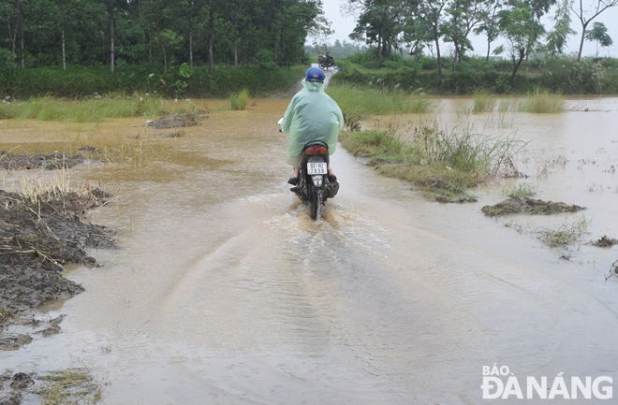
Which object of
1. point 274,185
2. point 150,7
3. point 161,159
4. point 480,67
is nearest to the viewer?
point 274,185

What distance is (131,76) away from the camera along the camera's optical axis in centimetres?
3769

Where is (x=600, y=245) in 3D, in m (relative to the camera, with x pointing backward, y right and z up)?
(-6.53, 2.81, -0.42)

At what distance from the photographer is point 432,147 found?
36.7 feet

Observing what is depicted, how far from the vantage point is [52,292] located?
17.0 feet

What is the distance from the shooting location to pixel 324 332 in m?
4.51

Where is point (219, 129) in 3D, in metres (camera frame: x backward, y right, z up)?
(-18.16, -2.40, 1.96)

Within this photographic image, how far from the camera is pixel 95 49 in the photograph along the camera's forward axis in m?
41.0

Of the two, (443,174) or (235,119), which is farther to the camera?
(235,119)

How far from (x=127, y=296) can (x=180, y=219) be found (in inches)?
102

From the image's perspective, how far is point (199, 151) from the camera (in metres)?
13.6

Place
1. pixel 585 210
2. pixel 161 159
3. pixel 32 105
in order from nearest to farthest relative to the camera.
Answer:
1. pixel 585 210
2. pixel 161 159
3. pixel 32 105

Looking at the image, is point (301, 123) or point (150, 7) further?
point (150, 7)

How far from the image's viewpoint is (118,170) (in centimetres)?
1112

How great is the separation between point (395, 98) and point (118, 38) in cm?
2522

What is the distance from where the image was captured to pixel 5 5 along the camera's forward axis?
3559 cm

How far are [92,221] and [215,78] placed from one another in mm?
32260

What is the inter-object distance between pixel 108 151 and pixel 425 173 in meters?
6.54

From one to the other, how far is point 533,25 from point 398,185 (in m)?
39.8

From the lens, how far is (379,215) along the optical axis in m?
7.94

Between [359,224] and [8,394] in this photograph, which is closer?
[8,394]

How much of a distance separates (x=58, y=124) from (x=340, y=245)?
14521mm

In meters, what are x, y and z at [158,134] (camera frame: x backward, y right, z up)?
(-16.59, -3.68, 1.68)
